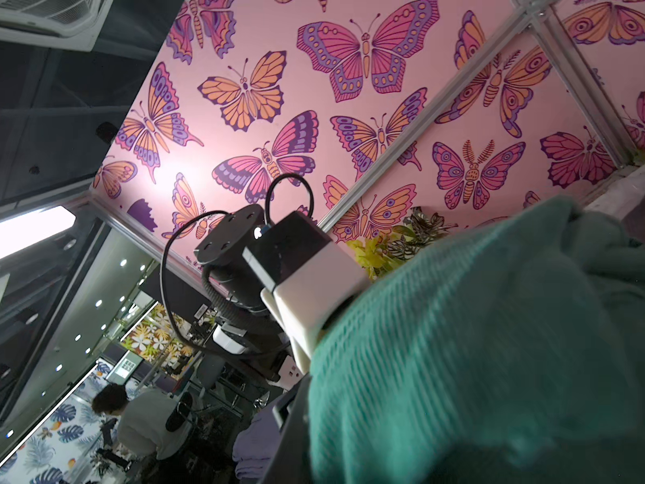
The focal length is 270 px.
camera-to-pixel (x=357, y=374) distance (cm)	6.3
camera-to-pixel (x=141, y=419) distance (cm)	227.8
camera-to-pixel (x=319, y=63) distance (cm)	61.0
